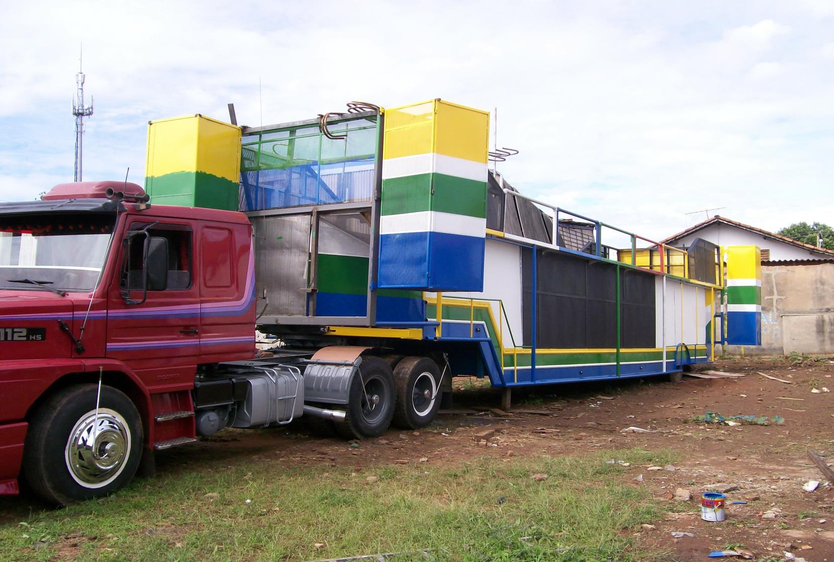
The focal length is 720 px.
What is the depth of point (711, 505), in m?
4.91
